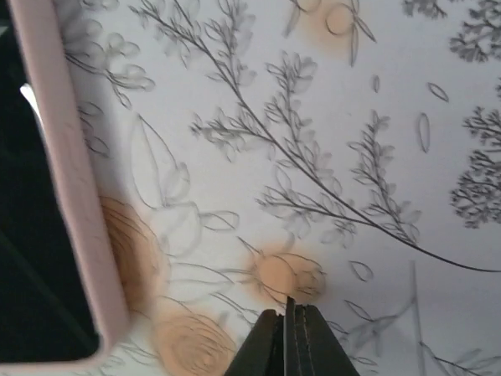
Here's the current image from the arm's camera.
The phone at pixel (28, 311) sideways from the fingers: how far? left 7.6 cm
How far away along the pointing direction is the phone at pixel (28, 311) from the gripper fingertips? 0.5 cm
